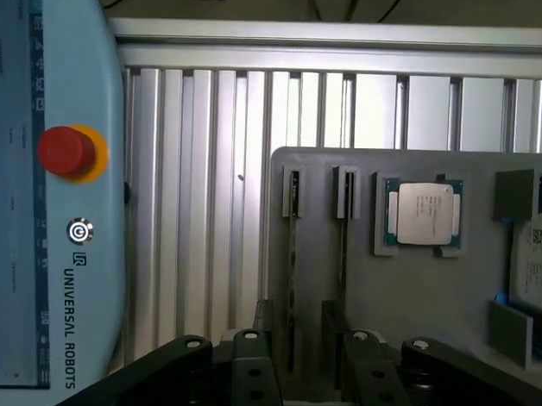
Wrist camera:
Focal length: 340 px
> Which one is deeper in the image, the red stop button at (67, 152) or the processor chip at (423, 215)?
The processor chip is further away.
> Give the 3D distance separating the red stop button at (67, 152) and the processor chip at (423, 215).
About 22.8 centimetres apart.
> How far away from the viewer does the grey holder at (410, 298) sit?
It's roughly 24.5 centimetres from the lens.
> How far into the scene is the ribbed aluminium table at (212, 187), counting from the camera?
Roughly 25.8 centimetres.
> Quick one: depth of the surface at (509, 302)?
Depth: 23.7 centimetres.
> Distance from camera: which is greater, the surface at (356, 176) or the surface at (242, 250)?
It's the surface at (242, 250).
